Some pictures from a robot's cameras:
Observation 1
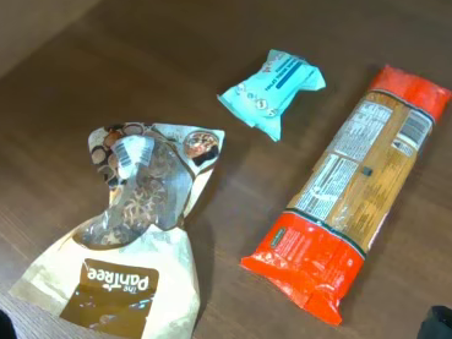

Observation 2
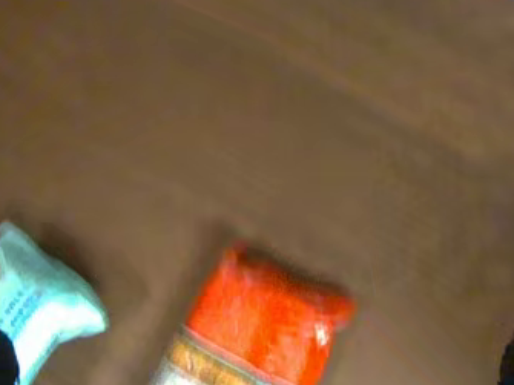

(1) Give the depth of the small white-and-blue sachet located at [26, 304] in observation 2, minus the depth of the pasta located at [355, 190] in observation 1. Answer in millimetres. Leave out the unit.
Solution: -104
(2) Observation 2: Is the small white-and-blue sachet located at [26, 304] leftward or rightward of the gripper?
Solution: left
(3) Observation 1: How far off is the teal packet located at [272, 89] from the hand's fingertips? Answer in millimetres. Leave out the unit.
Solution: 367
